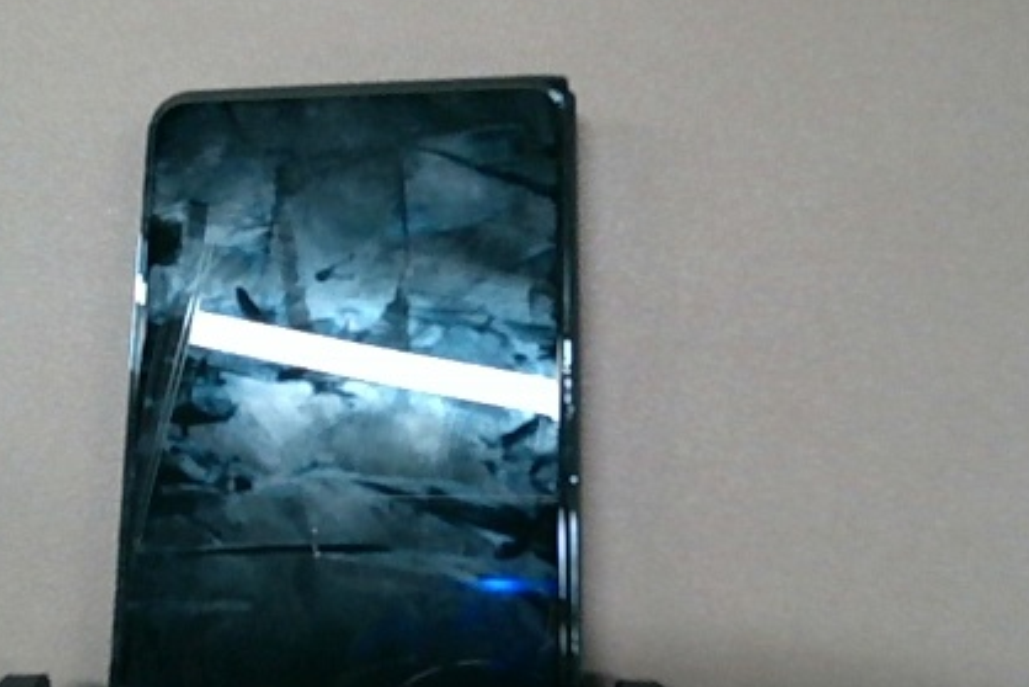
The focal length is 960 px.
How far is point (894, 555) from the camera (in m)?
0.147
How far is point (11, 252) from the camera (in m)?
0.173
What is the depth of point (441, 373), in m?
0.149
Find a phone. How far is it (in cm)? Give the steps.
Pixel: (348, 456)
Edge pixels: (121, 510), (579, 510)
Apparent size = 579 − 121 = 458 px
True size ≈ 7.2 cm
Depth = focal length × true size ÷ apparent size = 960 × 7.2 ÷ 458 = 15.1 cm
